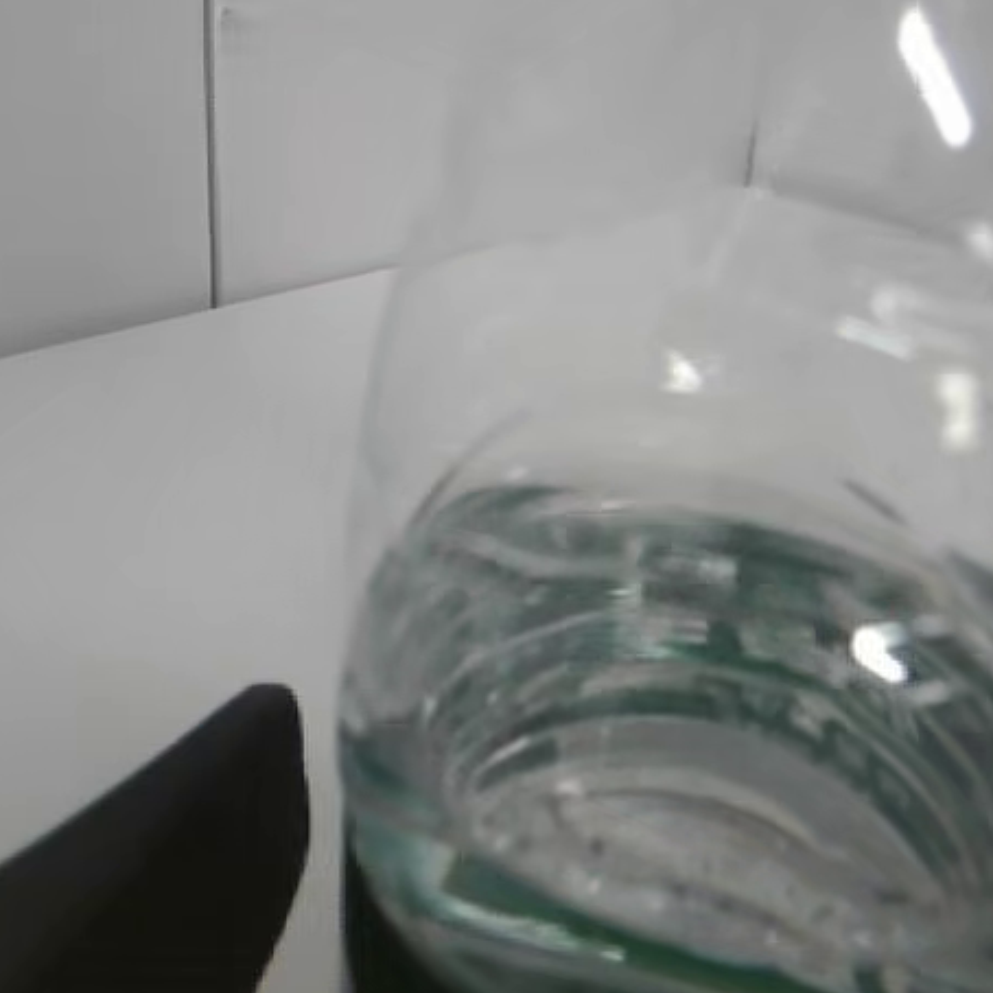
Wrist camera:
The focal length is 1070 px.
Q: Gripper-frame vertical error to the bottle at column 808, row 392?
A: 0.044 m down
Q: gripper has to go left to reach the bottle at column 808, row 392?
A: no
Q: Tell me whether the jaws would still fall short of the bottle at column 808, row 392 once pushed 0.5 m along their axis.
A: no
